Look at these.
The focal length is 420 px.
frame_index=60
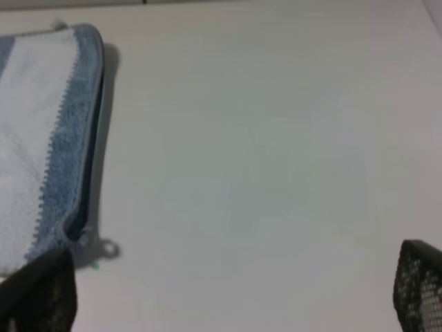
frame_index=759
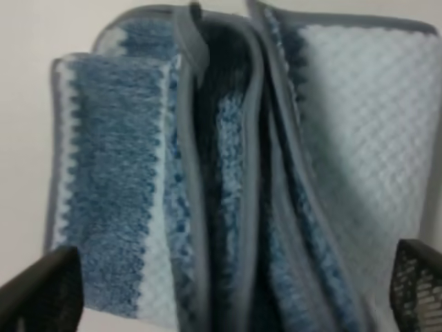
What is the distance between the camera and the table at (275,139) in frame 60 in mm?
roughly 484 millimetres
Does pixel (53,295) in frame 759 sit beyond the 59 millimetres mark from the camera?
yes
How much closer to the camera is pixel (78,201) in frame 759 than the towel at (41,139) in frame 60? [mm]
232 millimetres
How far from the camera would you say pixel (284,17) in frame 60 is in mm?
roughly 609 millimetres
